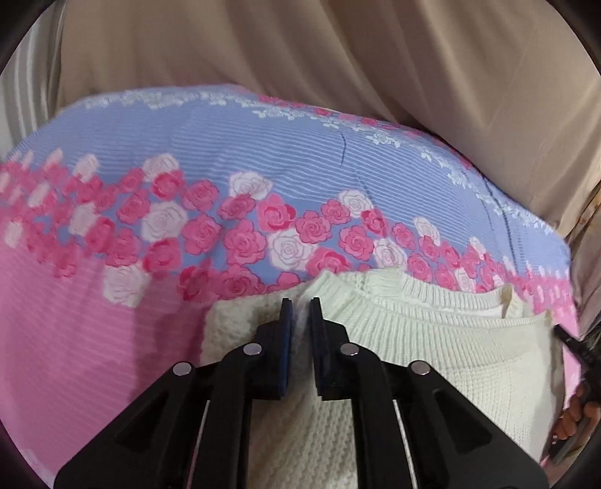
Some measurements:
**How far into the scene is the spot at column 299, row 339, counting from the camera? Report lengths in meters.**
It's about 0.112 m away.

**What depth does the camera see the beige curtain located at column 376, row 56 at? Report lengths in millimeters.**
I'd estimate 261 mm.

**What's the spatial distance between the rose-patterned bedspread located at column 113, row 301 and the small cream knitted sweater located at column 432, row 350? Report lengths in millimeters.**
The distance is about 222 mm.

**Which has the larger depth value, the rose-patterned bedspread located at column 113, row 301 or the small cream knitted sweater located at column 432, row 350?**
The small cream knitted sweater.

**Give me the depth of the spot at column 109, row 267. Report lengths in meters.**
The camera is 0.122 m from the spot at column 109, row 267.

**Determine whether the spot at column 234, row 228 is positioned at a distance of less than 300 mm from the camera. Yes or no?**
Yes

